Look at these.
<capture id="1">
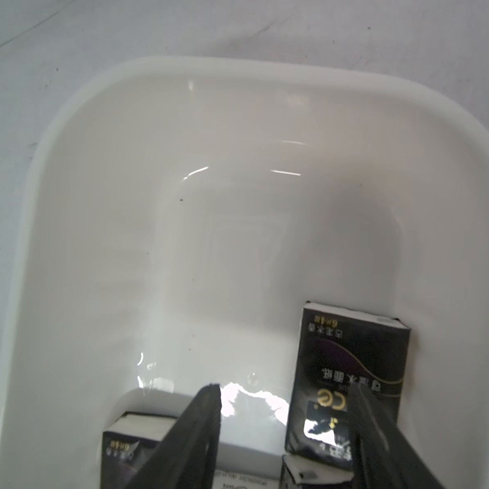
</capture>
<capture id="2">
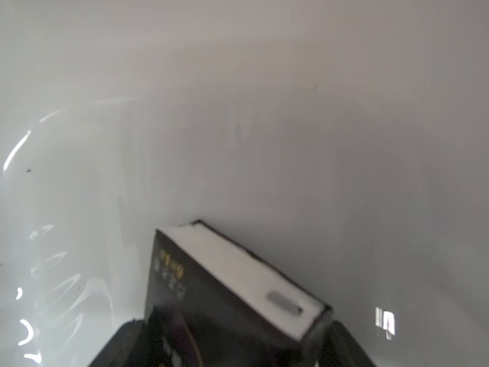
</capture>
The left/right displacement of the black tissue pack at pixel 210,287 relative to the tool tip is 0.007 meters to the left.
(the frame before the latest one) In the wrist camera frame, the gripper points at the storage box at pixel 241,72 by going up.
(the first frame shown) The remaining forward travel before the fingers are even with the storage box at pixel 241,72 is 0.035 meters.
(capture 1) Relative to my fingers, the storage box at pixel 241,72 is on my left.
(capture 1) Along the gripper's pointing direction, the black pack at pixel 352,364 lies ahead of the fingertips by 0.022 meters.
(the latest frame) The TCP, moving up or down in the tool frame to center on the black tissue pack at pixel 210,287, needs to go 0.027 meters up.
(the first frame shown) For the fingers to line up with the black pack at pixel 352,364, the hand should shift 0.028 meters to the right.
